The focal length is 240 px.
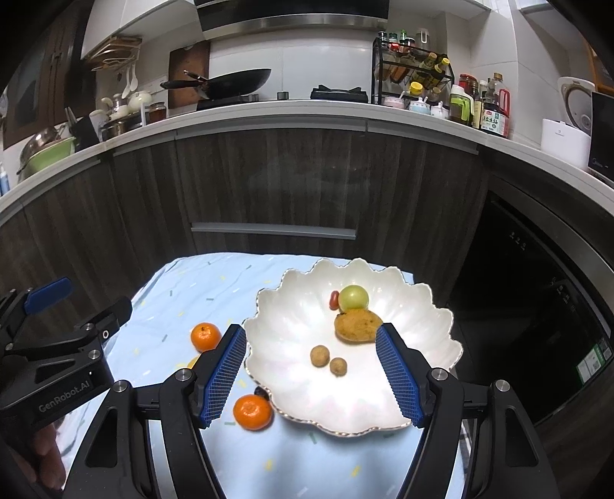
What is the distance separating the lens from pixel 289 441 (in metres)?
0.220

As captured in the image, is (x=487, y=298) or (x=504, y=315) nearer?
(x=504, y=315)

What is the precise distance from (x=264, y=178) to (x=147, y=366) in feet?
1.917

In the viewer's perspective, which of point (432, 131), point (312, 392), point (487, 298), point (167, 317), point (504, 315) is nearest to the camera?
point (312, 392)

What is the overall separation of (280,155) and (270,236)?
10.87 inches

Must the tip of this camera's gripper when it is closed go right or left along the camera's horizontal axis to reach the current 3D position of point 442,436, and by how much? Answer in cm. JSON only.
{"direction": "right", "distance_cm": 3.7}

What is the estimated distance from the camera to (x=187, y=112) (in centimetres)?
97.4

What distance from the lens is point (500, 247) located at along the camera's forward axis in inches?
19.75

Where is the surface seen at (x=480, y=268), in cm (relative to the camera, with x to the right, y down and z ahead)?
(54.0, 1.2, 60.9)

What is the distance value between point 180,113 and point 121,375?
1.324m

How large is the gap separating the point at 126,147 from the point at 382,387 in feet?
3.415

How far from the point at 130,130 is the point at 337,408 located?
156.6 cm

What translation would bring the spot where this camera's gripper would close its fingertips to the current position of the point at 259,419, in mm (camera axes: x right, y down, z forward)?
(-59, 138, 91)

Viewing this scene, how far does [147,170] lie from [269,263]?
2.071 ft

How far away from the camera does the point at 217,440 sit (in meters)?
0.211

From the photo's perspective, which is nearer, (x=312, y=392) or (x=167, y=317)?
(x=312, y=392)

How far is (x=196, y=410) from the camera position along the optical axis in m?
0.061

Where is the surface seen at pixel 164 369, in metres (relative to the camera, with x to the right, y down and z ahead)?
(-0.220, 0.157, 0.280)

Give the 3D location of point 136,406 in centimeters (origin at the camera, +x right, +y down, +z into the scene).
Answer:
(-6.4, 5.2, 5.7)

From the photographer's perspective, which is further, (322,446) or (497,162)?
(497,162)

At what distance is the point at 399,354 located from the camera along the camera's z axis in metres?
0.089

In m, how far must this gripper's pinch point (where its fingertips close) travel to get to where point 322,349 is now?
0.188

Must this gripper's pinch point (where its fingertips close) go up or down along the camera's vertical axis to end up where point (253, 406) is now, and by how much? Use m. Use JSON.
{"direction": "down", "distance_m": 0.125}

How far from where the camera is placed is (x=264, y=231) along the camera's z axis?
77.4cm

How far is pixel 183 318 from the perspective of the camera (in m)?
0.367

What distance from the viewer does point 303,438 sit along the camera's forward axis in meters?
0.224

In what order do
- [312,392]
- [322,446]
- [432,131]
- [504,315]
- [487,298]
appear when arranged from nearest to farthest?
[322,446] → [312,392] → [504,315] → [432,131] → [487,298]
